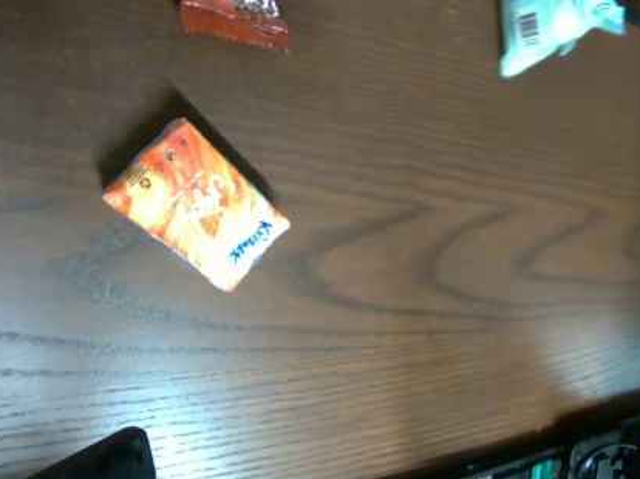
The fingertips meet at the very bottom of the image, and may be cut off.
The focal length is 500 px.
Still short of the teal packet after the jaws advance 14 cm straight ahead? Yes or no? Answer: yes
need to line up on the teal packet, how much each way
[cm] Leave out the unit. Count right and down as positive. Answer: [10.9, -7.9]
